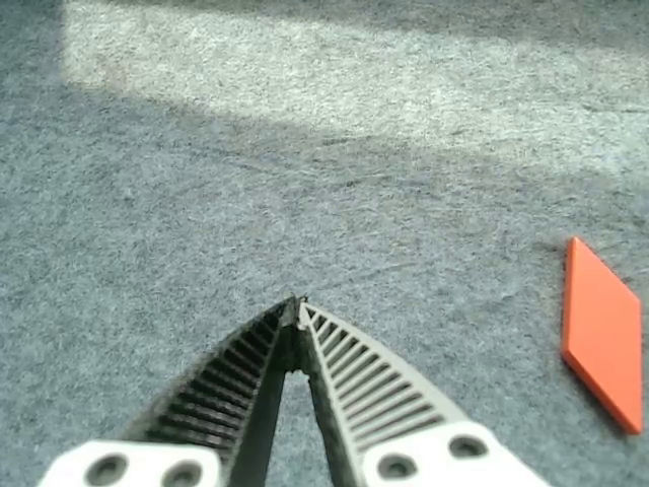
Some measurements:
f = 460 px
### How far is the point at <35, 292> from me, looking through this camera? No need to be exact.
21 cm or so.

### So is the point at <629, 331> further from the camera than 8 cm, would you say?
Yes

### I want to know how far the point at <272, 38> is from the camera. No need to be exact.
26 cm from the camera.

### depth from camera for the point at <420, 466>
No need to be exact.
Roughly 7 cm.

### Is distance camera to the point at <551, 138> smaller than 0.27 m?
Yes

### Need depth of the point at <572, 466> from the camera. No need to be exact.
I'd estimate 16 cm.

